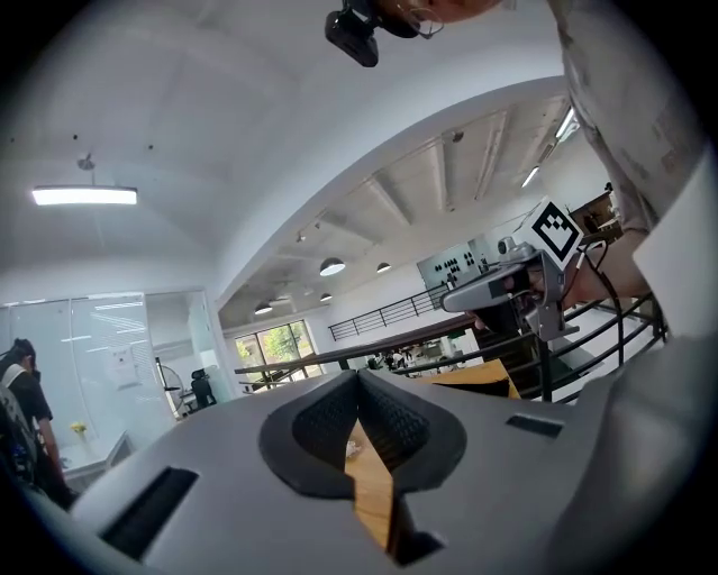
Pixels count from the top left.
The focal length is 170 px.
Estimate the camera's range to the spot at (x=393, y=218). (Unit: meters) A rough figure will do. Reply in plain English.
The estimated depth of the spot at (x=393, y=218) from the camera is 5.18 meters.

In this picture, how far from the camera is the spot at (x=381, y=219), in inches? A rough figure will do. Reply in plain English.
In camera coordinates, the spot at (x=381, y=219) has a depth of 198 inches.

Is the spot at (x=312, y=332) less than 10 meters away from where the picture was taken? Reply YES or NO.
YES

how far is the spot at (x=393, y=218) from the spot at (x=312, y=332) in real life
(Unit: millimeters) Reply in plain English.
The actual distance between the spot at (x=312, y=332) and the spot at (x=393, y=218) is close to 5963 millimeters.

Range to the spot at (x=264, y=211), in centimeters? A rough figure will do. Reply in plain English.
The depth of the spot at (x=264, y=211) is 149 centimeters.

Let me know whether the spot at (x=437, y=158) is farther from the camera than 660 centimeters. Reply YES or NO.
NO

